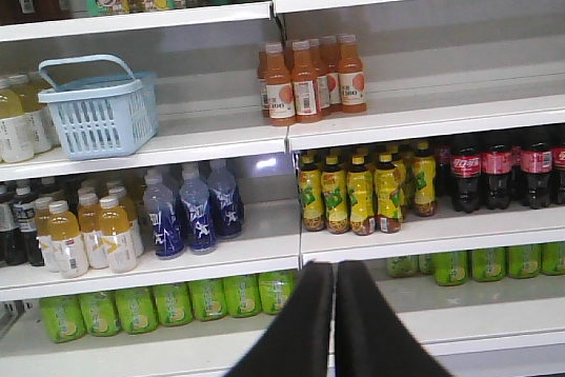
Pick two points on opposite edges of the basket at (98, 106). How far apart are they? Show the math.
True size ≈ 24.8 cm
Edges: (48, 110), (155, 102)
Size in the image = √((155 − 48)² + (110 − 102)²) = 107 px
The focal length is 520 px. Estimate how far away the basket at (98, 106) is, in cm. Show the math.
Depth = focal length × true size / size in the image = 520 × 24.8 / 107 = 120.5 cm
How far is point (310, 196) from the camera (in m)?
1.170
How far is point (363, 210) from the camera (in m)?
1.145
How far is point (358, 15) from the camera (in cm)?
144.4
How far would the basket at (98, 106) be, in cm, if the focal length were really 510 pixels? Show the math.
Depth = focal length × true size / size in the image = 510 × 24.8 / 107 = 118.2 cm
